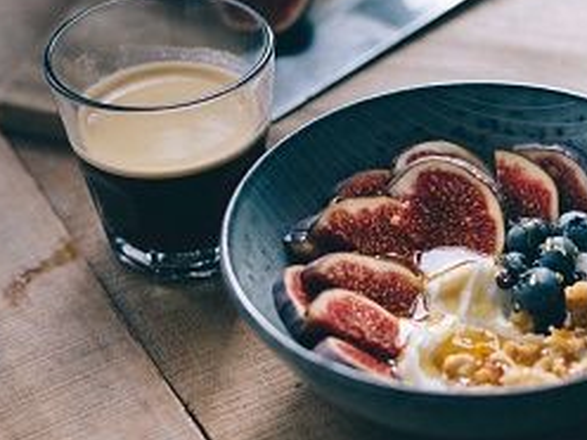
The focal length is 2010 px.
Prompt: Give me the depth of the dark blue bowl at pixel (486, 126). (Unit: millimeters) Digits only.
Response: 669

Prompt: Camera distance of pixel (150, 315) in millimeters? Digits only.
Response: 646

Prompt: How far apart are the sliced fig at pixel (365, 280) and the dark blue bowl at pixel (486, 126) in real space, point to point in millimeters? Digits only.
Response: 82

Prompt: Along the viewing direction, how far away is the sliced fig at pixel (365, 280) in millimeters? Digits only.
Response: 614

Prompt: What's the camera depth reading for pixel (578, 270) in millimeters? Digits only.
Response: 626

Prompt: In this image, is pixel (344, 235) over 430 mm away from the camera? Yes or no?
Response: Yes.

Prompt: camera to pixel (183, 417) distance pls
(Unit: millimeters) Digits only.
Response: 608

